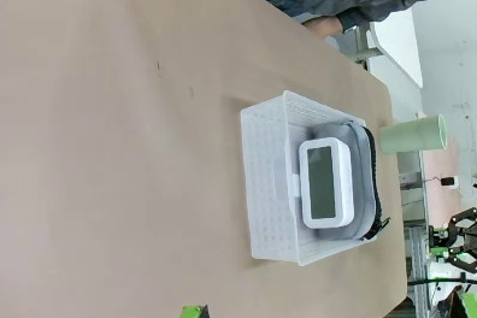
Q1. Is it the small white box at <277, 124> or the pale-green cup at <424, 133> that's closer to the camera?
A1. the small white box

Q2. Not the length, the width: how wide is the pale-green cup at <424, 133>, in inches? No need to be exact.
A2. roughly 3 inches

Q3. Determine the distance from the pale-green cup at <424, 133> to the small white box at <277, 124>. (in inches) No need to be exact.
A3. roughly 23 inches

